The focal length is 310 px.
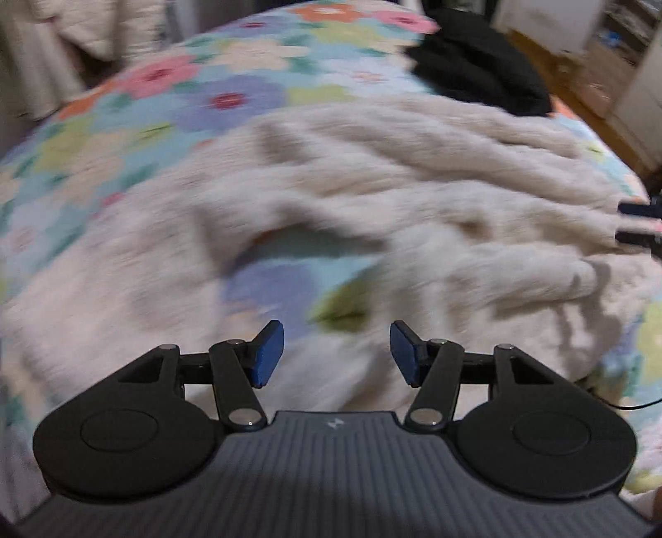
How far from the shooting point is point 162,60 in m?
0.44

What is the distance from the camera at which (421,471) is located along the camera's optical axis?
0.146 feet

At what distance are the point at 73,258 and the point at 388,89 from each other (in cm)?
46.7

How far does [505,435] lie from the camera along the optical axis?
0.05m

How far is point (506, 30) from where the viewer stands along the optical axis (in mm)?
2003

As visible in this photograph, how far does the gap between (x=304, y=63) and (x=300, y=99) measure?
112 mm

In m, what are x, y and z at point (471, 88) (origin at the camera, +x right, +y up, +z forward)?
(0.203, 0.251, 0.387)

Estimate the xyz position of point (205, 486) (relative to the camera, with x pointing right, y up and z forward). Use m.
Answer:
(-0.023, -0.041, 0.039)

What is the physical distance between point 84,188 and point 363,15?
2.234ft

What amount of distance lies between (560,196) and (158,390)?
0.41 metres

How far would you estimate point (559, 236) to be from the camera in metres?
0.28

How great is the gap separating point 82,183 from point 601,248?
661 mm

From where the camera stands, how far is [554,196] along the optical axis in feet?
0.98

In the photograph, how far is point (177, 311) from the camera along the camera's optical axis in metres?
0.22

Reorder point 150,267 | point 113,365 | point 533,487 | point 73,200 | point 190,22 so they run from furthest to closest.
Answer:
1. point 190,22
2. point 73,200
3. point 150,267
4. point 113,365
5. point 533,487

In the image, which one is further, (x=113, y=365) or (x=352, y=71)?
(x=352, y=71)

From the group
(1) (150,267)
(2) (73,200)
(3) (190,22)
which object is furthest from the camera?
(3) (190,22)

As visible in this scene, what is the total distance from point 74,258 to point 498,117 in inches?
20.28

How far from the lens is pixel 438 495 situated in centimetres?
3.8

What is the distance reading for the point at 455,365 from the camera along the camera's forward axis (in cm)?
8.3

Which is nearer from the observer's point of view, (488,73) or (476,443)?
(476,443)

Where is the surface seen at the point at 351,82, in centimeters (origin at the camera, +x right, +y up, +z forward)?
(2.2, 25.7, 41.2)

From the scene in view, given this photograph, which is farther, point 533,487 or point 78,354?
point 78,354
